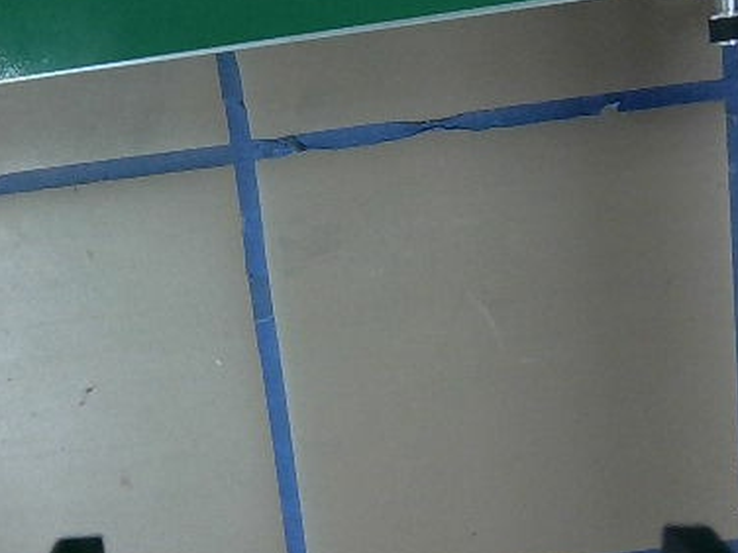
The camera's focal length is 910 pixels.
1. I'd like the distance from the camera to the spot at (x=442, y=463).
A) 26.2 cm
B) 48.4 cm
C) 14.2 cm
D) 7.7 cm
B
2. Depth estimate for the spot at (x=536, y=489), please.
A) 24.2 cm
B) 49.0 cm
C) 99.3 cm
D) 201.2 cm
B
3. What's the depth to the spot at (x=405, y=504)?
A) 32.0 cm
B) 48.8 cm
B
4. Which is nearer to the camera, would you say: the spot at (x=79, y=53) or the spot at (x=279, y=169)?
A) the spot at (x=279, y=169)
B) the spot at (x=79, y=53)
B
